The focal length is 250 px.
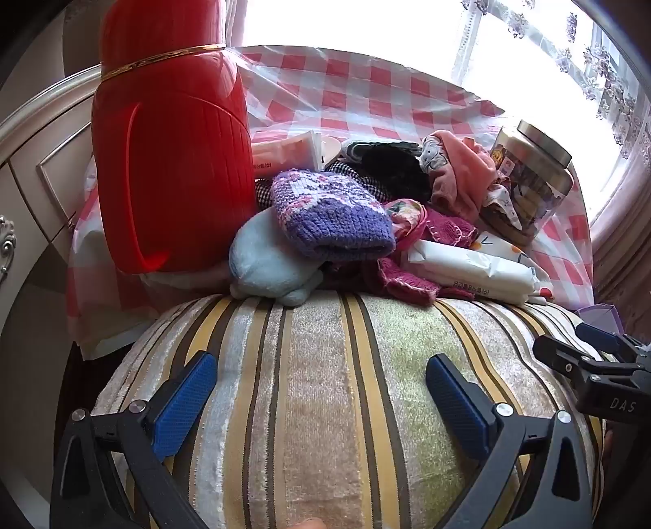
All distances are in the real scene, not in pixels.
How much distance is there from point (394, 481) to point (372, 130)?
0.543m

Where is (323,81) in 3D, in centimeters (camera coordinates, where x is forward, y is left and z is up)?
(46.4, -0.6, 47.9)

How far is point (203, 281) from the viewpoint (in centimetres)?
19.7

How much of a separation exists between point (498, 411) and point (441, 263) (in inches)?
5.50

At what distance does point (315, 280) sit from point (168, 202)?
0.112m

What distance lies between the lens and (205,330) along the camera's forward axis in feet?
0.443

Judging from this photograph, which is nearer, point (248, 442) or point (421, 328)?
point (248, 442)

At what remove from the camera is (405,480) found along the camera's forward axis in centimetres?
6.3

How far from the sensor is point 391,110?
0.489 m

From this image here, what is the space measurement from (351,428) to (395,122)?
60.4 cm

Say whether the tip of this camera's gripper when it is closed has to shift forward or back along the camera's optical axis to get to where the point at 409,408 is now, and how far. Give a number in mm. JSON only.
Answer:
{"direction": "back", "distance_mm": 40}

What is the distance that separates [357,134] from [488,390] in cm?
46.1

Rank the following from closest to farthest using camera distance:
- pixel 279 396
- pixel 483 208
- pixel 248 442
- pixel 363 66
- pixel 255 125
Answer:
pixel 248 442 → pixel 279 396 → pixel 483 208 → pixel 255 125 → pixel 363 66

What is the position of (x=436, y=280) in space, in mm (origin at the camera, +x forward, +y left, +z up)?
(185, -92, 0)

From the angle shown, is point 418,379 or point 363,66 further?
point 363,66

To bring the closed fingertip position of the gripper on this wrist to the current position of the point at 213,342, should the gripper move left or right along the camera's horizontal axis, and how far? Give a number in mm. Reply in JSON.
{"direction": "left", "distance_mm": 59}

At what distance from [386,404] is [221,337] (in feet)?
0.306

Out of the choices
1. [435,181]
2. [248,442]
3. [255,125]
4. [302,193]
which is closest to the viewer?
[248,442]

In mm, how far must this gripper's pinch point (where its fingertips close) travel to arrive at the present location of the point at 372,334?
28

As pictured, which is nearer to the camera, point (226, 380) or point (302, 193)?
point (226, 380)

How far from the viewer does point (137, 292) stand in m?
0.221

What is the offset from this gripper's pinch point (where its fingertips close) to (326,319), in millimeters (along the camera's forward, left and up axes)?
(11, -3, 12)

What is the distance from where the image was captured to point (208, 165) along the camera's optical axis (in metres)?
0.139

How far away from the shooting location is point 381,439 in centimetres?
7.9

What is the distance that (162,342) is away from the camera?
0.127m

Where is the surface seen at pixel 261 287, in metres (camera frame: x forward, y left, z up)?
(0.148, 0.036, -0.004)

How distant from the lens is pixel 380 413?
89 mm
